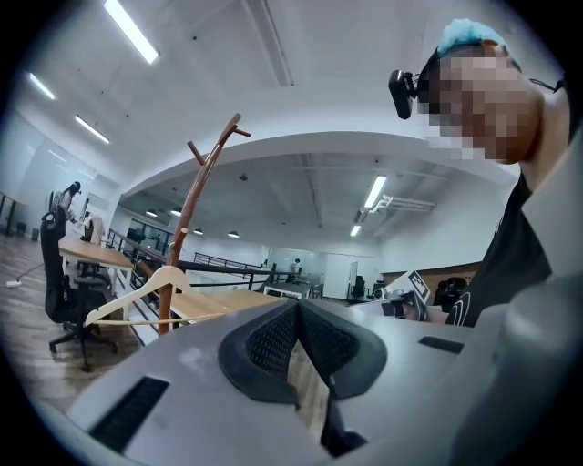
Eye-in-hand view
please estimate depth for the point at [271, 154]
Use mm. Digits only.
1182
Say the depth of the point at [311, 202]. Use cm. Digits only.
445.0
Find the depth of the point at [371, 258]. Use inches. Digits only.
218.8
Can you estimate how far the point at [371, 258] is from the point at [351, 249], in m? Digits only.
1.001
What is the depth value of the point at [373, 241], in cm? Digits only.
570.4
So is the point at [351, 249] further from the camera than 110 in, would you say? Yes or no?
Yes.
